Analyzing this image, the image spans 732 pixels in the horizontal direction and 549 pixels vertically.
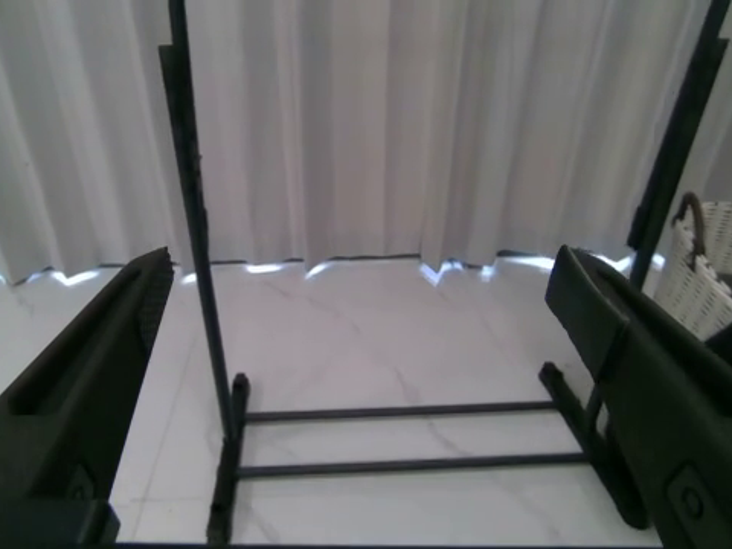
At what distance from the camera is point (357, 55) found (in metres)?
1.296

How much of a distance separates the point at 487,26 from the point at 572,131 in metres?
0.406

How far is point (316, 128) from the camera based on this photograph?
53.81 inches

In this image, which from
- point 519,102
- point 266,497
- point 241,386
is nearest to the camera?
point 266,497

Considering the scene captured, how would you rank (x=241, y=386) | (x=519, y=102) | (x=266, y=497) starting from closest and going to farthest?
(x=266, y=497) → (x=241, y=386) → (x=519, y=102)

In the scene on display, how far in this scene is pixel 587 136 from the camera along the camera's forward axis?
1.518 metres

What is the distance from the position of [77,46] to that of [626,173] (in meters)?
1.591

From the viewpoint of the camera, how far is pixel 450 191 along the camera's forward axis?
1.529 metres

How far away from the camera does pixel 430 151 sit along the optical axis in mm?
1469

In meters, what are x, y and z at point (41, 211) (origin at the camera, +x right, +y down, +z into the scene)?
(-0.948, -0.186, 1.375)

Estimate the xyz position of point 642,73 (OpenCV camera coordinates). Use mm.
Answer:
(760, -553, 1434)

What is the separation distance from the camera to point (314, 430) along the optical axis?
1026 mm

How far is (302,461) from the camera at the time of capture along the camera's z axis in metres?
0.961

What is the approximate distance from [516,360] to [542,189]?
603mm

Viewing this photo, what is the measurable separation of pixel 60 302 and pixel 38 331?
0.139m

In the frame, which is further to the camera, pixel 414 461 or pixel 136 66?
pixel 136 66

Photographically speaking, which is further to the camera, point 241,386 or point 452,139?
point 452,139

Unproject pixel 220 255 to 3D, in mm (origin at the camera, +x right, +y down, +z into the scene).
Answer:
(-469, -60, 1575)

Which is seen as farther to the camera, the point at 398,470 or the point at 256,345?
the point at 256,345

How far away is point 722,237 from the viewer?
100.3cm

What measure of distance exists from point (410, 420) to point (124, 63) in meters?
1.148

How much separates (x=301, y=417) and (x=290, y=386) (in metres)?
0.110

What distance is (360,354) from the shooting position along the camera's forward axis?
125.6 centimetres
